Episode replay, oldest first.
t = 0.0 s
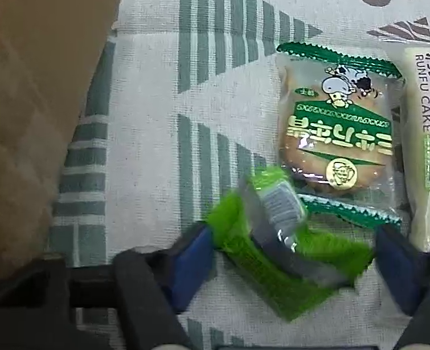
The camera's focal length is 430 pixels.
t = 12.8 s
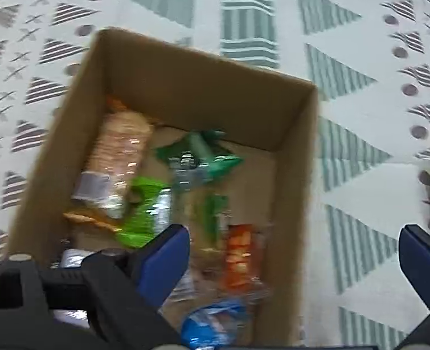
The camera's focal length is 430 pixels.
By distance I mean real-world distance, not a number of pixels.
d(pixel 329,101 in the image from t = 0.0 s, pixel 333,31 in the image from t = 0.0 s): 5 cm
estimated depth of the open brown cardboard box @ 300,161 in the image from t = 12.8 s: 26 cm
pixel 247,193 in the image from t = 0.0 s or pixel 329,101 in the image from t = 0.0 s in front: pixel 247,193 in the image from t = 0.0 s
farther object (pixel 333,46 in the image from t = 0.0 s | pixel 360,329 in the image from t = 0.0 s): pixel 333,46 in the image from t = 0.0 s
